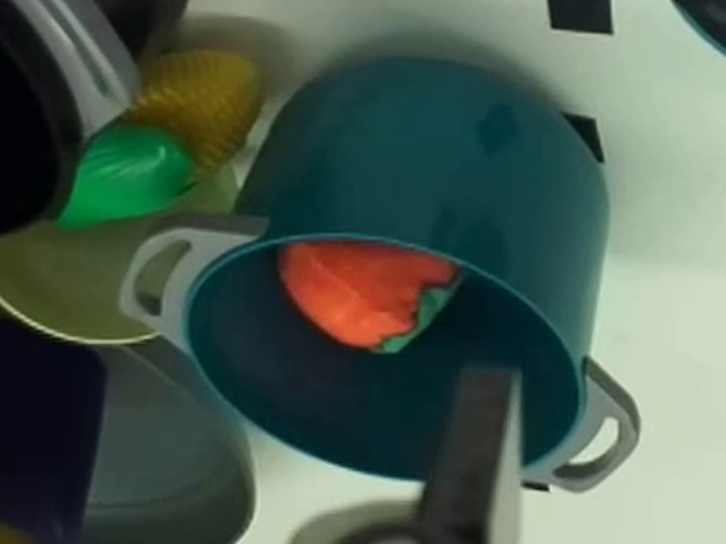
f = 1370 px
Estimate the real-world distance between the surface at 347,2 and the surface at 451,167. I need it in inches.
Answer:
About 2.6in.
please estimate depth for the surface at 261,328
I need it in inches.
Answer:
About 17.0in.
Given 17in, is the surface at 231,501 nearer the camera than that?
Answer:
Nope.
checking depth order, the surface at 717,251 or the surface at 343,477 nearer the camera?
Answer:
The surface at 717,251.
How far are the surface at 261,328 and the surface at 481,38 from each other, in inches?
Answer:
About 4.4in.
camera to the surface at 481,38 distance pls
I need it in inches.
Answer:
About 15.6in.
